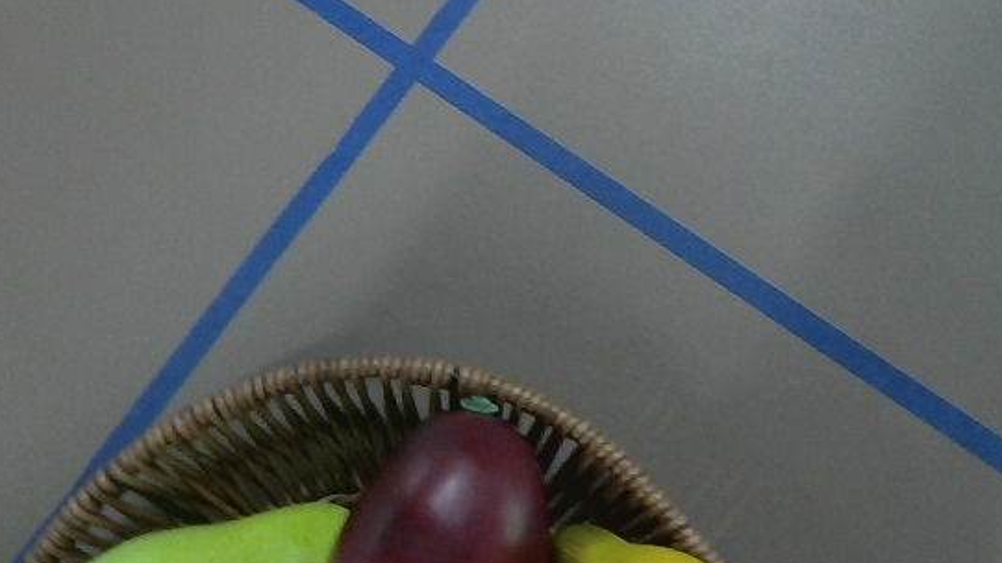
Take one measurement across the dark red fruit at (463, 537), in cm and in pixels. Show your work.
Real span ≈ 5.6 cm
Opposite edges: (339, 537), (549, 537)
Span in the image = 549 − 339 = 210 px
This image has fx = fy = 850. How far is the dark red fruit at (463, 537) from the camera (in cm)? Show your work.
Depth = focal length × real span / span in the image = 850 × 5.6 / 210 = 22.7 cm
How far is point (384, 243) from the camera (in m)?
0.31
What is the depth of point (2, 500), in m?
0.30
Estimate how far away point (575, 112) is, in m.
0.32
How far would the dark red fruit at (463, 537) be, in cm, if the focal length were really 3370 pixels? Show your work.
Depth = focal length × real span / span in the image = 3370 × 5.6 / 210 = 89.9 cm
